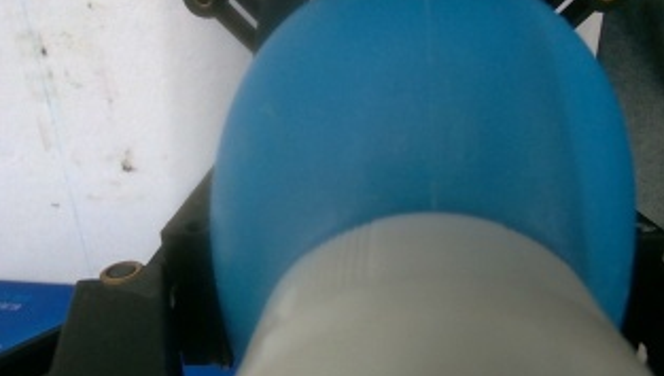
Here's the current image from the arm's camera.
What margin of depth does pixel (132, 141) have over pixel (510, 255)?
~20.6 centimetres
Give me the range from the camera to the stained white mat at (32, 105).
~26.5 centimetres
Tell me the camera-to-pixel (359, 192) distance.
~7.6 centimetres
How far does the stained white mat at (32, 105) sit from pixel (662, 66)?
~41.8 centimetres
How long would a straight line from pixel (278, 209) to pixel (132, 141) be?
~21.5 centimetres
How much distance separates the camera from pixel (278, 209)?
~8.3 centimetres
